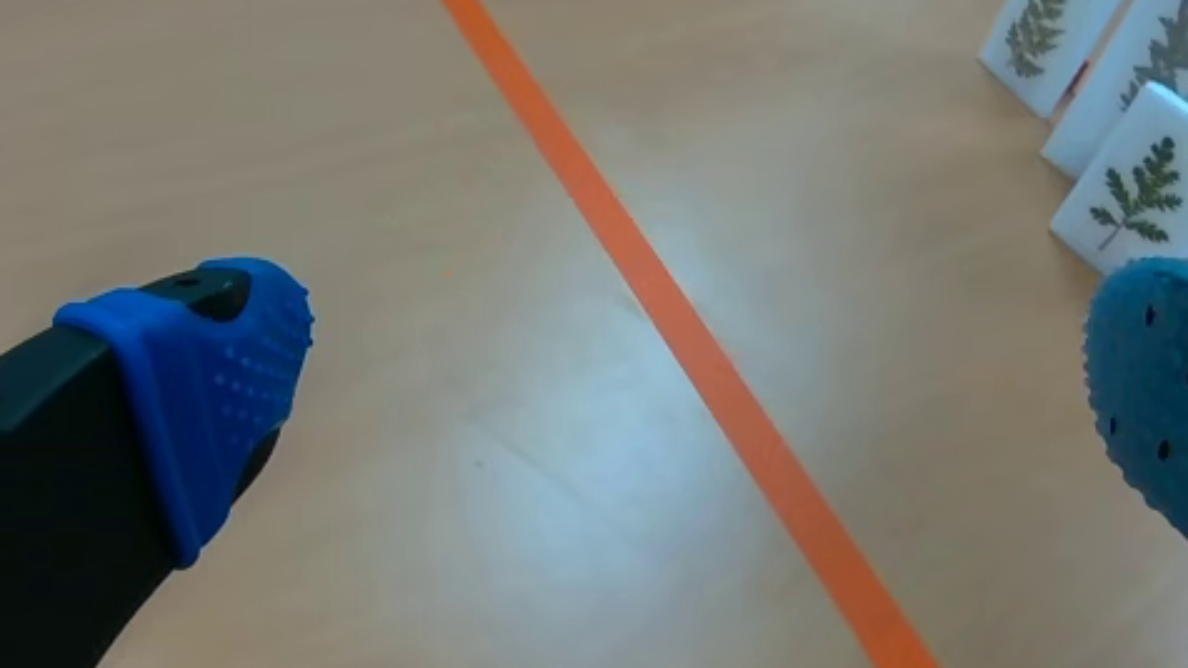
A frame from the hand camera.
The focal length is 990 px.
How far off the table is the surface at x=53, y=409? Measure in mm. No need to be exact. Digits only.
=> 261
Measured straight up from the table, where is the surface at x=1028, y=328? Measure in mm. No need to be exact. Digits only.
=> 0
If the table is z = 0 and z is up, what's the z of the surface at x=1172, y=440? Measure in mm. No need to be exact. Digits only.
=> 252
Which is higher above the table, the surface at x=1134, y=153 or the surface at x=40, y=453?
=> surface at x=40, y=453
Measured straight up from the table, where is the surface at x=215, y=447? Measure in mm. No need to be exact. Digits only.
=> 242
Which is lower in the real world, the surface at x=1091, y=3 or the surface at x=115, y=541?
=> surface at x=1091, y=3
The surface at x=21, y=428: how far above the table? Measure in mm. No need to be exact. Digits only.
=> 263
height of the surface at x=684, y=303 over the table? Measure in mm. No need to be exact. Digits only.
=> 0
